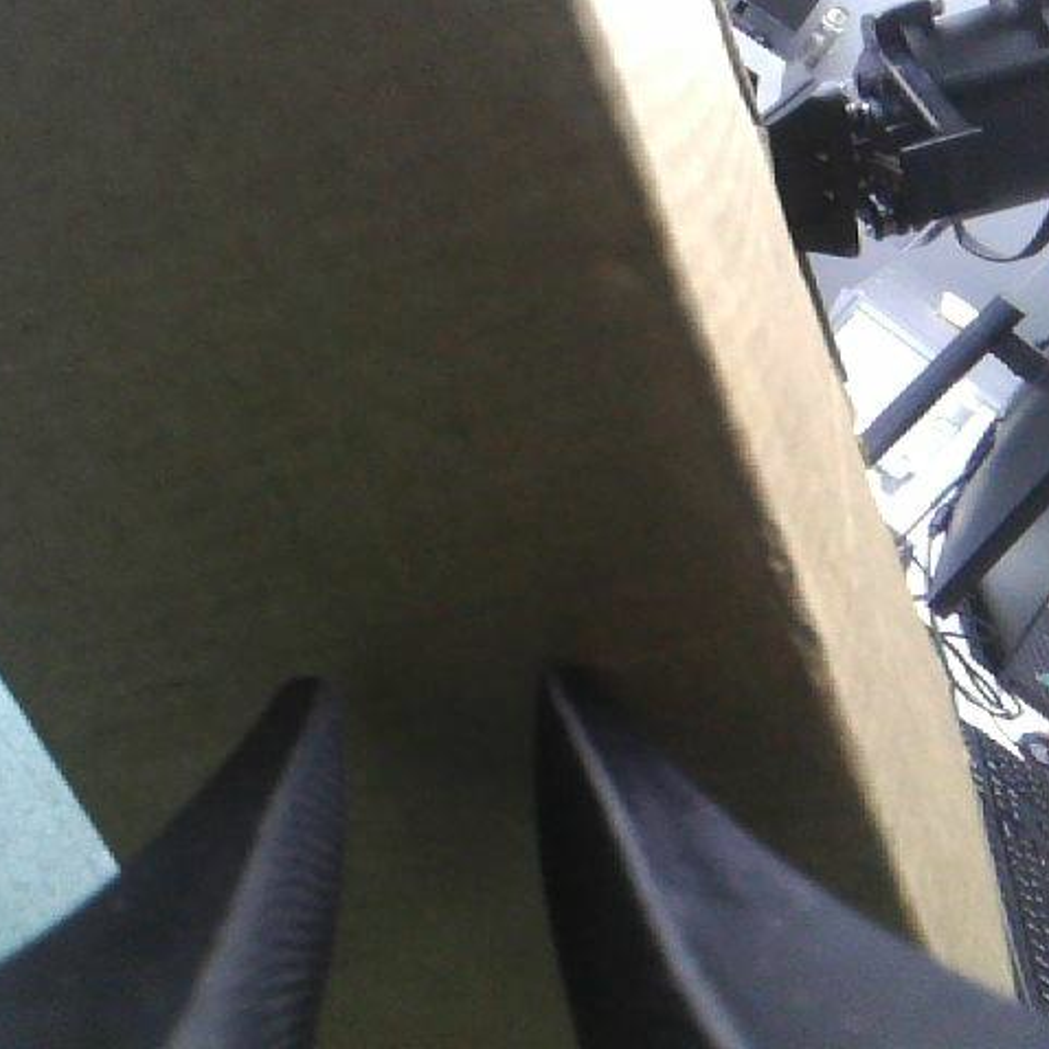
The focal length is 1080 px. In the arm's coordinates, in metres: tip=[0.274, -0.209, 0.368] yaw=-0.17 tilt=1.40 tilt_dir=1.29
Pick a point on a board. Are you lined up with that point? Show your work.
Board: pixel (308, 325)
Spot straight below the gripper: (442, 753)
Gap right in the image ≈ -0.032 m
Gap up in the image ≈ 0.017 m
Image right, in the arm's axes = (cos(yaw), sin(yaw)) = (cos(-0.17), sin(-0.17)) = (0.986, -0.169)
Image up, in the arm's axes = (-sin(yaw), cos(yaw)) = (0.169, 0.986)
Move = gap right × image right + gap up × image up = -0.032 × (0.986, -0.169) + 0.017 × (0.169, 0.986) = (-0.029, 0.022) m
Target = tip + move = (0.274, -0.209) + (-0.029, 0.022) = (0.245, -0.187) m
Distance to move = √((-0.029)² + 0.022²) = 0.036 m
Lined up (within 0.02 m)? 0.036 ≥ 0.02, so no
